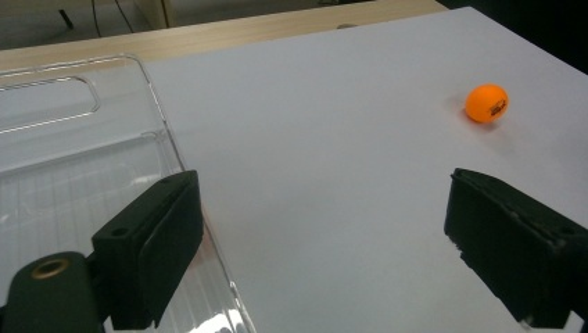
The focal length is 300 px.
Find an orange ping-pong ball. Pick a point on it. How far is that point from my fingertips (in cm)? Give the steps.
Where the fingertips would meet: at (319, 186), depth ≈ 11.4 cm
Orange ping-pong ball: at (487, 101), depth ≈ 31.0 cm
Forward = object depth - fingertip depth = 31.0 - 11.4 = 19.6 cm
Right of the fingertips ≈ 19.1 cm
Down from the fingertips ≈ -7.5 cm
Total distance = sqrt(forward^2 + right^2 + down^2) = sqrt(19.6^2 + 19.1^2 + (-7.5)^2) = 28.4 cm
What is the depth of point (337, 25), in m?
0.475
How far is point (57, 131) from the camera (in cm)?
25.3
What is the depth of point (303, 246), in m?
0.219
